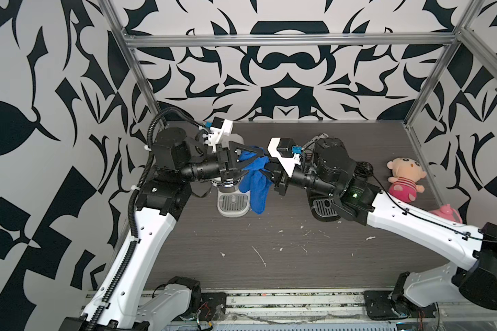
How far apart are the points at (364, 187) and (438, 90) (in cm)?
78.1
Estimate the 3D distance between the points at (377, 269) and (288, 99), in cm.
74.1
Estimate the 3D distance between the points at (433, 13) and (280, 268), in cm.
99.3
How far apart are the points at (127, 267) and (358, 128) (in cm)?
107.4
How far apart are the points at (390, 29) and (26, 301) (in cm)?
128.7
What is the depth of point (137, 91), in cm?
107.1
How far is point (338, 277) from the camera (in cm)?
80.8
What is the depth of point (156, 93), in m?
1.136
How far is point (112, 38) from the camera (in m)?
0.901
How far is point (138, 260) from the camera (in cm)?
42.3
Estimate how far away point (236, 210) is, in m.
0.919
